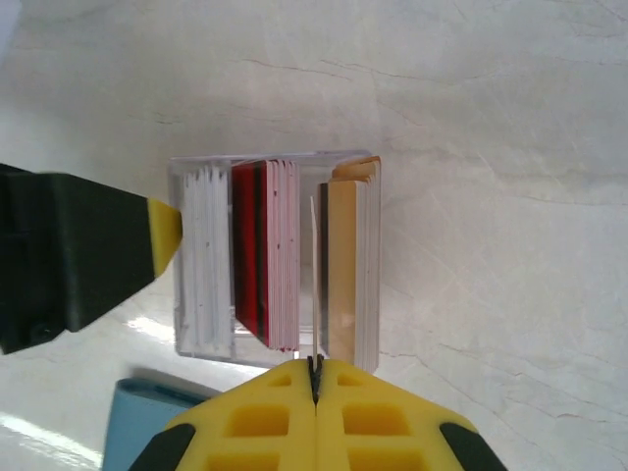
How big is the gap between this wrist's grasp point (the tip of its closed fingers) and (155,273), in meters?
0.10

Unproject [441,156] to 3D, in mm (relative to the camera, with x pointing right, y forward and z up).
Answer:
(75, 219, 46)

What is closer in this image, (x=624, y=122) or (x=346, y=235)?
(x=346, y=235)

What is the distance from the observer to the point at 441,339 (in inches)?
9.08

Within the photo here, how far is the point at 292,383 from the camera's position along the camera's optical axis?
0.258 feet

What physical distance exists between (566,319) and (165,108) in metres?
0.27

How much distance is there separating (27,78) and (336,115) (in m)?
0.20

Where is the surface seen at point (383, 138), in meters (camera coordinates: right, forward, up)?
(0.042, 0.221, 0.056)

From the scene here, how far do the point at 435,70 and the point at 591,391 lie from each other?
0.21 meters

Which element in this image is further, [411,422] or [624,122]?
[624,122]

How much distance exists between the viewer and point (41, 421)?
27.0 centimetres

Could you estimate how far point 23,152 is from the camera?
0.25 meters

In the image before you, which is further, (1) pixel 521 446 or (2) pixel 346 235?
(1) pixel 521 446

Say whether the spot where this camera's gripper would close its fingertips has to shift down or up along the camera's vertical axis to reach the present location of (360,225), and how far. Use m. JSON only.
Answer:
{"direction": "up", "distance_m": 0.040}

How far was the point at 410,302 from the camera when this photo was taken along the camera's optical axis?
0.23 m

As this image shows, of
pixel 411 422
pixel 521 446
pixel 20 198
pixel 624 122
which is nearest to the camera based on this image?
pixel 411 422

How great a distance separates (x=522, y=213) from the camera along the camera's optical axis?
8.55 inches

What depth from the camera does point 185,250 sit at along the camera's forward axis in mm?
183

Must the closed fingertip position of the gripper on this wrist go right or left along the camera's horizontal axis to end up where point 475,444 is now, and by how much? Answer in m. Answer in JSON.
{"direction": "right", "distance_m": 0.023}

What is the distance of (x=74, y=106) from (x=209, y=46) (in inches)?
3.75

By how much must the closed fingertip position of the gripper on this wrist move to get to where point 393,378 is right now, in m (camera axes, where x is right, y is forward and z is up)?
(0.051, 0.144, -0.052)

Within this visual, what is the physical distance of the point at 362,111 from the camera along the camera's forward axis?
8.70 inches

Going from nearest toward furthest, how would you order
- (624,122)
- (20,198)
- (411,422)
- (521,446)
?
1. (411,422)
2. (20,198)
3. (624,122)
4. (521,446)

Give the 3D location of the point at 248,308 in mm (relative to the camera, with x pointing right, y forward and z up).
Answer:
(-29, 187, -35)

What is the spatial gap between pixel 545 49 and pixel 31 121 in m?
0.31

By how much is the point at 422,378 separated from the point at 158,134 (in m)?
0.22

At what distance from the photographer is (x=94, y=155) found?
0.796 ft
